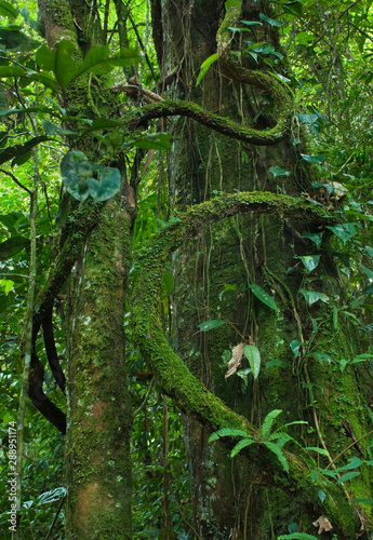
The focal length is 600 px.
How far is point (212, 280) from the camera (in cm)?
259.2
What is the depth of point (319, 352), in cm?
222.7
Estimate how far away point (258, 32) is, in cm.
293.3
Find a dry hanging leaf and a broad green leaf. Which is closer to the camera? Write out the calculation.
Dry hanging leaf: at (235, 360), depth ≈ 211.7 cm
Broad green leaf: at (90, 62), depth ≈ 189.2 cm
Depths: 189.2 < 211.7
Closer: broad green leaf
